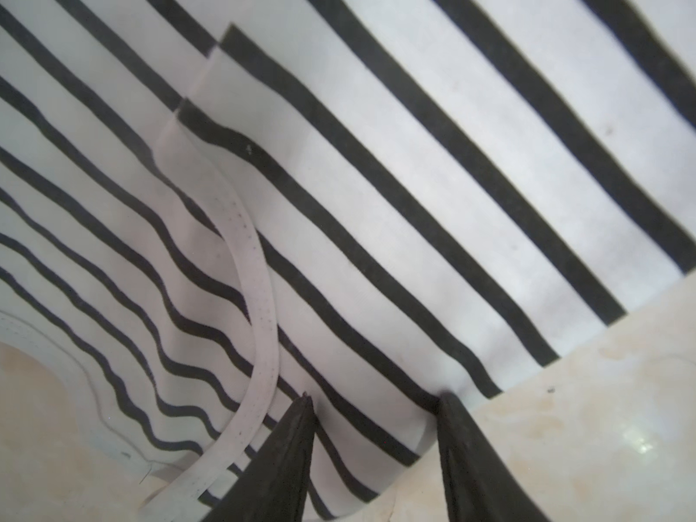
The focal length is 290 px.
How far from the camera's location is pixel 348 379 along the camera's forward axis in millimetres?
94

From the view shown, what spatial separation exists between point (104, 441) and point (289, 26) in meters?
0.183

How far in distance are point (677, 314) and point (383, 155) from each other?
3.27 inches

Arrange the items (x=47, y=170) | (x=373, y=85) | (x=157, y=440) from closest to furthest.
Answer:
(x=373, y=85)
(x=47, y=170)
(x=157, y=440)

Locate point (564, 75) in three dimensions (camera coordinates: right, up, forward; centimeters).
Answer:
(4.2, 3.4, 5.3)

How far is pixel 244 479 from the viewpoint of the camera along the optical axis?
0.065 metres

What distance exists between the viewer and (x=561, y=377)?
0.266 ft

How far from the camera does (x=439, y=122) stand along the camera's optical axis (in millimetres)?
62

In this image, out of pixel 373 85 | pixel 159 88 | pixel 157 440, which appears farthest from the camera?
pixel 157 440

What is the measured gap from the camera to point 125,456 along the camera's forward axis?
0.481 ft

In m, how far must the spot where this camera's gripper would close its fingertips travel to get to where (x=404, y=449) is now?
0.015

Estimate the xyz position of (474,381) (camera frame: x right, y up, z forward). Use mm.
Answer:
(38, -34, 85)

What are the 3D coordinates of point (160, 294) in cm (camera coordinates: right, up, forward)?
(-6.6, -1.1, 10.9)

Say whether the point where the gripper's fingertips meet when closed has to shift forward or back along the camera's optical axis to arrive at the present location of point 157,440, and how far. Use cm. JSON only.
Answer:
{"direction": "forward", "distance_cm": 4.0}

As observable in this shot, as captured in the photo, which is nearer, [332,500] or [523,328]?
[523,328]

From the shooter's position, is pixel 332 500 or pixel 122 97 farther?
pixel 332 500

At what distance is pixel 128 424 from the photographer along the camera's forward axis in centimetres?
13.8

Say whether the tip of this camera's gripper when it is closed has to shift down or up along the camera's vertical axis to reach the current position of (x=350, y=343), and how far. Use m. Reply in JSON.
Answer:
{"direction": "up", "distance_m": 0.024}

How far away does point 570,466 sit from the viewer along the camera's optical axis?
0.089 m

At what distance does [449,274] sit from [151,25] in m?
0.101

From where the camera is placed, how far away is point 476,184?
2.54 inches

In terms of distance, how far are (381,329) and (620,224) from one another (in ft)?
0.204

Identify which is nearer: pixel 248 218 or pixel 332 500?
pixel 248 218

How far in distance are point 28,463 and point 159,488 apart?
3.57 inches

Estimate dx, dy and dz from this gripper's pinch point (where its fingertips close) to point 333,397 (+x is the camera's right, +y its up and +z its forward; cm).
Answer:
(-1.1, 0.6, 0.3)

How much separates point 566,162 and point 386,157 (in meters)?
0.038

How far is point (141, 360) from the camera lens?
0.125 metres
